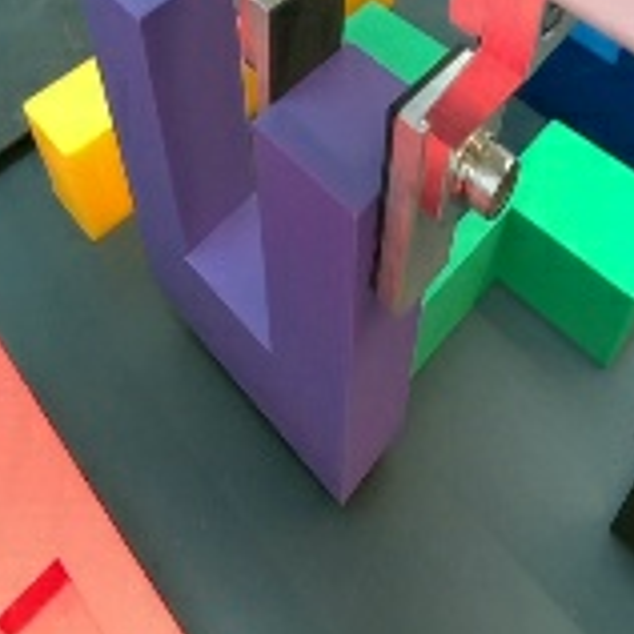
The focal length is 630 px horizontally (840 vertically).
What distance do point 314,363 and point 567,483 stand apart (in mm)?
99

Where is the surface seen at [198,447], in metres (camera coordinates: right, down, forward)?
(-0.042, 0.035, 0.221)

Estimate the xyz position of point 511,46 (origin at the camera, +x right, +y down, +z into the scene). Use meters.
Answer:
(0.034, -0.035, 0.111)

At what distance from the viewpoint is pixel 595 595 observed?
192 millimetres

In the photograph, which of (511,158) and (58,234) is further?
(58,234)

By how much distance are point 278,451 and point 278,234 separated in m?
0.083

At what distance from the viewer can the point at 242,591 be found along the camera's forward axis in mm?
195

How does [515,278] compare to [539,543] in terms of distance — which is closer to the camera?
[539,543]

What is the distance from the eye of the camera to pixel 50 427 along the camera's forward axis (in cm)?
16.2

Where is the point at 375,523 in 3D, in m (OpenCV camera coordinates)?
(0.019, 0.051, 0.205)

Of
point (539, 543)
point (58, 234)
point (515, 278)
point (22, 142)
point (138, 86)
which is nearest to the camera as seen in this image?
point (138, 86)

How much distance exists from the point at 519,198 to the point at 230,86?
111mm

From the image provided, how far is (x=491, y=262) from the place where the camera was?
24.3cm

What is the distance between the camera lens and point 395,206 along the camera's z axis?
0.126 m

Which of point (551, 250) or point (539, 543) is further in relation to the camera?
point (551, 250)

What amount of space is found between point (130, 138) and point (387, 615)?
13.8 cm

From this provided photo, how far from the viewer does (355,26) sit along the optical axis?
29.3 centimetres

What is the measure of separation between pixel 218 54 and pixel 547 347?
144 millimetres

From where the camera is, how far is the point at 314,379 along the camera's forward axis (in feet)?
0.578

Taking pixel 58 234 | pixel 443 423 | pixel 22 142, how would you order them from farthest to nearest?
pixel 22 142
pixel 58 234
pixel 443 423

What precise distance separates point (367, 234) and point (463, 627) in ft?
0.347

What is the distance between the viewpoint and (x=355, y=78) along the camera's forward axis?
0.476ft

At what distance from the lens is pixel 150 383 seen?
9.25 inches
